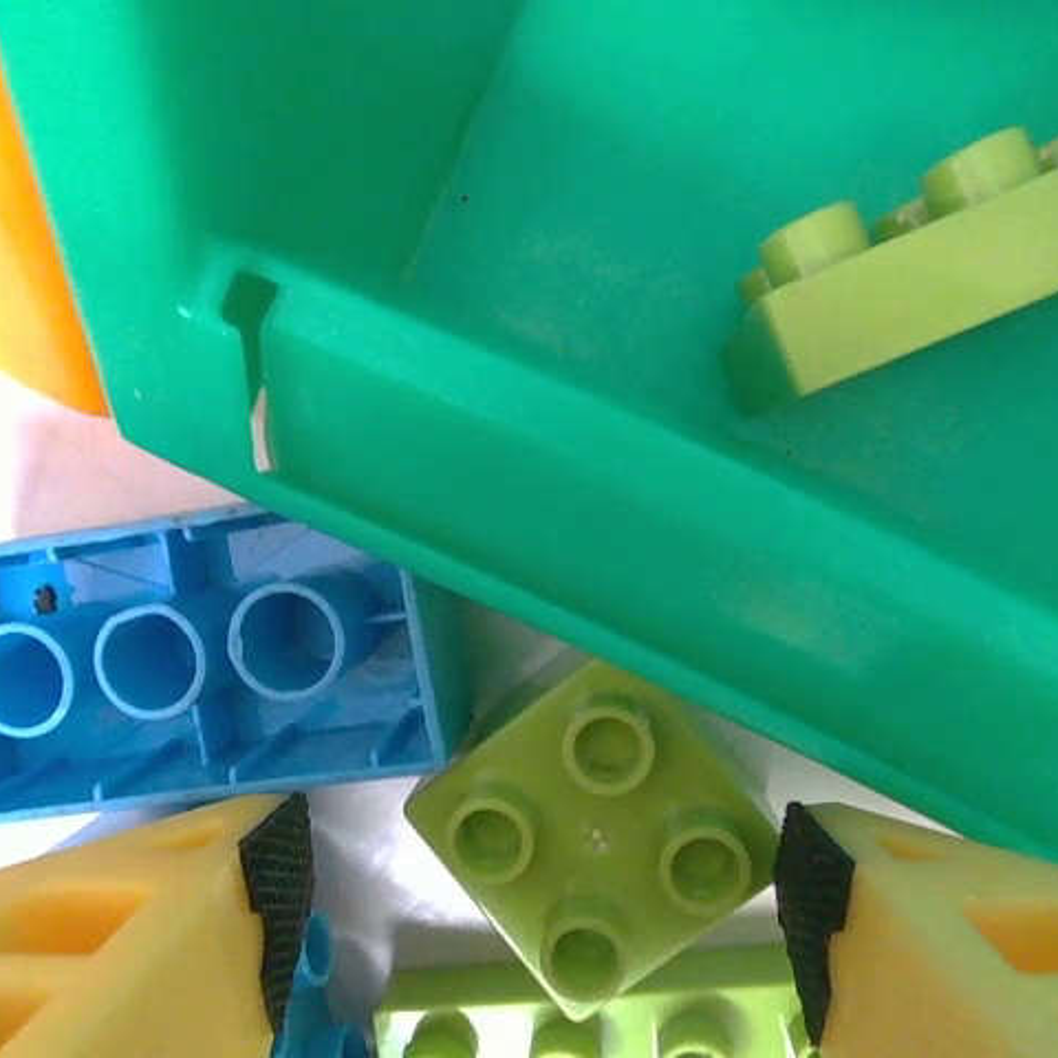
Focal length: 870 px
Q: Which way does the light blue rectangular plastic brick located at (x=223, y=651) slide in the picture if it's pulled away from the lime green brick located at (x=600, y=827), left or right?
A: Left
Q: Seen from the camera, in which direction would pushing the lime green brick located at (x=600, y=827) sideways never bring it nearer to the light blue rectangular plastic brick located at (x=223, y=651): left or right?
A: Right
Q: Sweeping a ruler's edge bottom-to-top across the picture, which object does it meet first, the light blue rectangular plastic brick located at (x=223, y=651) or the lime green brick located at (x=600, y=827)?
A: The lime green brick
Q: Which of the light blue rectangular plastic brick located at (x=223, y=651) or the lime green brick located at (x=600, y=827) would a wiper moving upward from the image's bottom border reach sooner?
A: The lime green brick
